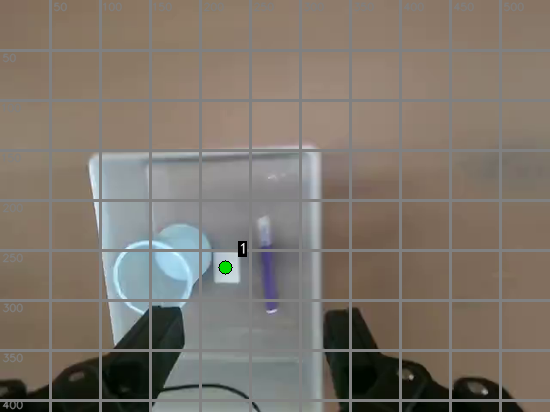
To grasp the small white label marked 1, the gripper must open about 37 millimetres.
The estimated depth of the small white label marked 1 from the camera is 463 millimetres.
